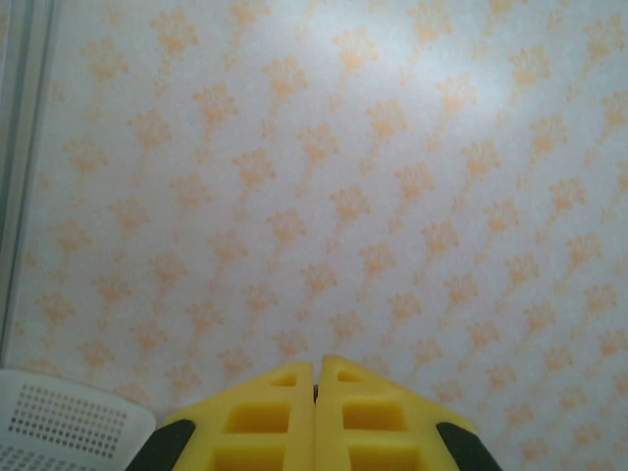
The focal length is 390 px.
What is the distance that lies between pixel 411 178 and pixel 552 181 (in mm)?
202

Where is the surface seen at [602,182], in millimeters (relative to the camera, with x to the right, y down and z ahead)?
(416, -77, 541)

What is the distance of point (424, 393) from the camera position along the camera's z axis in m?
0.654

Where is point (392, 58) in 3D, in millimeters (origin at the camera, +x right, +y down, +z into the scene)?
(105, -224, 482)

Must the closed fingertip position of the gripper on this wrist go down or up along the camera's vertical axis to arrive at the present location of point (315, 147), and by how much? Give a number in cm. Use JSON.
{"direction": "up", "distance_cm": 15.3}

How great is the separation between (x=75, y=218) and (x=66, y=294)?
0.411ft

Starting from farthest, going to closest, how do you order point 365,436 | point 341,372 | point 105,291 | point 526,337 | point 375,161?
point 526,337, point 105,291, point 375,161, point 341,372, point 365,436

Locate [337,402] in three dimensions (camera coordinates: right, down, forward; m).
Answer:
(0.005, 0.030, 0.070)

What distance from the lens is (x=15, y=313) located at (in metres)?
0.584

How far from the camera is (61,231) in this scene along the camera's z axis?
0.544 m

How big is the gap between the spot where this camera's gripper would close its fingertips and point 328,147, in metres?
0.451

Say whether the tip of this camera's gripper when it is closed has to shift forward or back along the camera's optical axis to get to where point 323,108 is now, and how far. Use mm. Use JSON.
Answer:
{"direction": "forward", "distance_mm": 406}

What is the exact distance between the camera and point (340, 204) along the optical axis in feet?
1.781

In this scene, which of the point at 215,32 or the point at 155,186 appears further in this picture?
the point at 155,186

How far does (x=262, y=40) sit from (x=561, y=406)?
2.499 ft

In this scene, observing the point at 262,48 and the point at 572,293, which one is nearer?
the point at 262,48

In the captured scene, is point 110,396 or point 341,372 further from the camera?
point 110,396

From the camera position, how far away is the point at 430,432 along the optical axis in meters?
0.061

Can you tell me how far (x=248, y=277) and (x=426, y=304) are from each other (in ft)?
0.907

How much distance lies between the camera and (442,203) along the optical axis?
546mm

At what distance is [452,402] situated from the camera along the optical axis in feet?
2.170

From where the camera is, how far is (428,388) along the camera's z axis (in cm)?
65.0

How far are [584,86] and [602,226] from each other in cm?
20.5

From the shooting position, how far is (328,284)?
0.583m

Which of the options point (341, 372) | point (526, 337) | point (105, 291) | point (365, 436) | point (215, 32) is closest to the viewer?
point (365, 436)

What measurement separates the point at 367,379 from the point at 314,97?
0.464 metres

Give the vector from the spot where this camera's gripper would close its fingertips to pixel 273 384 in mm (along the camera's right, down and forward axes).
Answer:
(-9, -4, -14)
